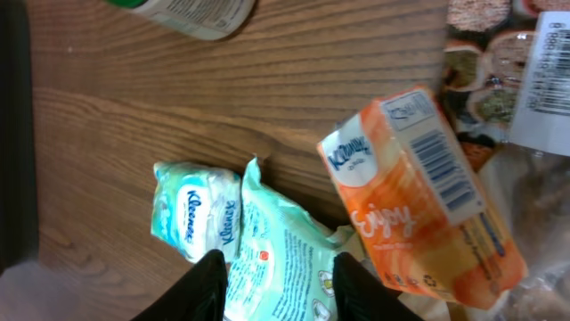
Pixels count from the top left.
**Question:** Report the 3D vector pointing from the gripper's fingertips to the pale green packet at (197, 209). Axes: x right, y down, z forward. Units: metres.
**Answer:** (-0.049, -0.006, 0.071)

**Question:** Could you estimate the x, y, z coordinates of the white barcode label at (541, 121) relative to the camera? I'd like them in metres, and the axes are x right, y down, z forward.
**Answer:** (0.101, -0.015, 0.112)

